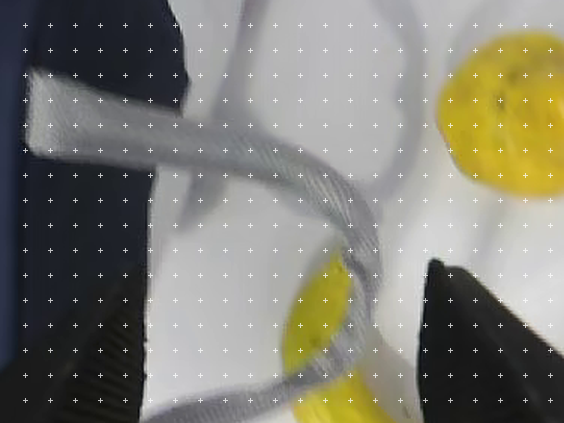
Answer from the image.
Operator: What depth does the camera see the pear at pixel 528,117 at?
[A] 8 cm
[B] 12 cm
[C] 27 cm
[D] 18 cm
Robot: [C] 27 cm
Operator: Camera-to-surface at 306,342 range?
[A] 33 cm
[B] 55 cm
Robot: [A] 33 cm
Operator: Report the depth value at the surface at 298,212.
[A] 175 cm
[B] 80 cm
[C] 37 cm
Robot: [C] 37 cm
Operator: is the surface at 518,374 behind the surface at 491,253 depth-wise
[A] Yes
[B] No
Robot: [B] No
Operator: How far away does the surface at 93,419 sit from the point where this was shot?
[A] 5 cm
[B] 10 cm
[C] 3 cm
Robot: [B] 10 cm
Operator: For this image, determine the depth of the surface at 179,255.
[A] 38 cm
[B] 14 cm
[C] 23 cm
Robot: [A] 38 cm
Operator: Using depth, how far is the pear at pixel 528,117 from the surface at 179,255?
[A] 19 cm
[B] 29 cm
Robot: [A] 19 cm
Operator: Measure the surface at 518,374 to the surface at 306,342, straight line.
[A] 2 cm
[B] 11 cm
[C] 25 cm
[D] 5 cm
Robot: [C] 25 cm
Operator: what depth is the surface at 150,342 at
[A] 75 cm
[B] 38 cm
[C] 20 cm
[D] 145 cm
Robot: [B] 38 cm
